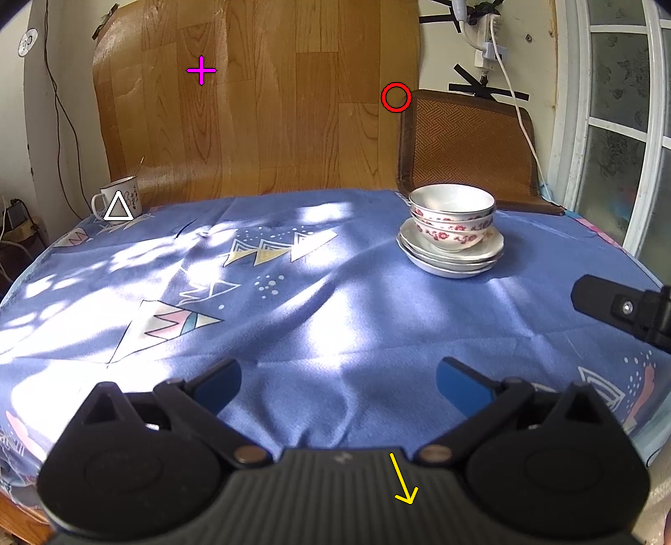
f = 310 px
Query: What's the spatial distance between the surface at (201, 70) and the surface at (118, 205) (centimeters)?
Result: 34.0cm
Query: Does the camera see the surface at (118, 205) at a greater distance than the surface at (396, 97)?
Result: no
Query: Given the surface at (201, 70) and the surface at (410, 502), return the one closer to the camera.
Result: the surface at (410, 502)
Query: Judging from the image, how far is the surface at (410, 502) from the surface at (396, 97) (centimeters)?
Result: 72.0cm
